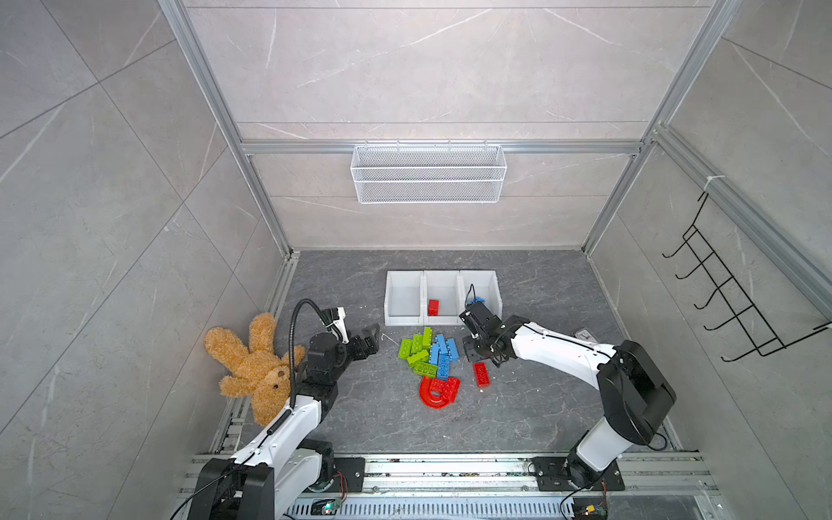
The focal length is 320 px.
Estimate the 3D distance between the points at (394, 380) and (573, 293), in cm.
68.8
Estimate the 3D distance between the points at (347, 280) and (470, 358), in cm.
55.5
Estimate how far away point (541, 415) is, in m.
0.84
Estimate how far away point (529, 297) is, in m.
1.09
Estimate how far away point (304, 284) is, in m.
1.13
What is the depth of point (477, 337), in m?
0.79
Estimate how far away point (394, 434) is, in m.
0.81
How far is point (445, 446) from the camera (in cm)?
79.6
